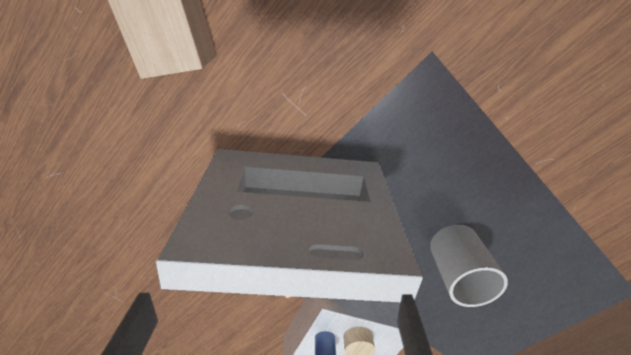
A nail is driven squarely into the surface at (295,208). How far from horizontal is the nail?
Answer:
0°.
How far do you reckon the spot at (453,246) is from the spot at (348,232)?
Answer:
17.1 cm.
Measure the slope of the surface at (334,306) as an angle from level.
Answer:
90°.
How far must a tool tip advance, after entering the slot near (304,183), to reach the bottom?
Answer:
2.1 cm.
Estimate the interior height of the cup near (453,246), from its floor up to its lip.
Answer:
6.4 cm.
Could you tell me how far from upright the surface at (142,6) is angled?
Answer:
90°.
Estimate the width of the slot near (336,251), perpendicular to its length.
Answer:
1.2 cm.
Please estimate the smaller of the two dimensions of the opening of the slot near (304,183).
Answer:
4.0 cm.
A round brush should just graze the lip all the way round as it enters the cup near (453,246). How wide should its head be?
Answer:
5.0 cm.
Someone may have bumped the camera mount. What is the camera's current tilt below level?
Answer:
59°.
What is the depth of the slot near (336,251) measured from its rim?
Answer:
0.4 cm.
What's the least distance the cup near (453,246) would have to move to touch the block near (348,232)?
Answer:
10.2 cm.
